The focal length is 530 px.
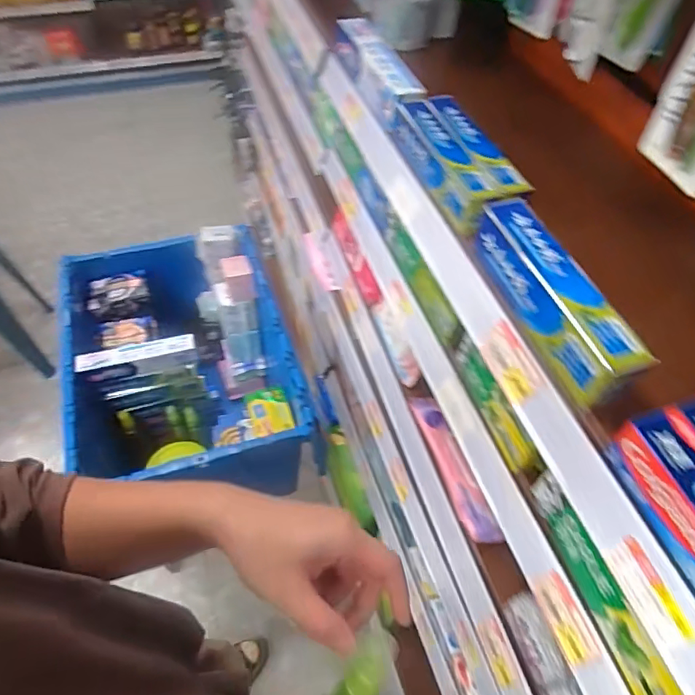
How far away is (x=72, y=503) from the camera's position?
43.6 centimetres

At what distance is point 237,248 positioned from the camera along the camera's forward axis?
1272mm

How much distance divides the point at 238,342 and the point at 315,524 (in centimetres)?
100.2

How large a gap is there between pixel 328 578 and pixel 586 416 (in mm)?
237

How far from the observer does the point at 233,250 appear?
127.2cm

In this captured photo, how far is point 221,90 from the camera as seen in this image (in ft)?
7.44

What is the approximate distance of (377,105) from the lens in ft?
2.24

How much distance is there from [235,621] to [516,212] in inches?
57.14

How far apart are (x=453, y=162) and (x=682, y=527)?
38.1cm

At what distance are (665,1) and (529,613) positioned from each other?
2.036 ft

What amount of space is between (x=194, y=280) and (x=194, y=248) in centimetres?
11.3

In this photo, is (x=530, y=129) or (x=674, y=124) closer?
(x=674, y=124)

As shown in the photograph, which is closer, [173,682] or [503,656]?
[173,682]

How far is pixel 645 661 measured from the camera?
0.40 metres

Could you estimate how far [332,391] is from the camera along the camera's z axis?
1483 mm

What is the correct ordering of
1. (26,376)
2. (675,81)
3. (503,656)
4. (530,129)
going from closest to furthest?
(675,81), (503,656), (530,129), (26,376)

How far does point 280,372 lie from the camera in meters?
1.38

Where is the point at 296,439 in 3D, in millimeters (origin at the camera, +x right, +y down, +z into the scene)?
(-94, 172, 989)

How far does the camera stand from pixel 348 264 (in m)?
0.97

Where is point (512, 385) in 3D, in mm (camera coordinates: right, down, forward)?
(144, 33, 458)

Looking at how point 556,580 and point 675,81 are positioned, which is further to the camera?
point 556,580

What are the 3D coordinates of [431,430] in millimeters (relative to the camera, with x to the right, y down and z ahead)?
(121, 120, 756)

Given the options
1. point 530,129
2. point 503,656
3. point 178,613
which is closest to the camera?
point 178,613
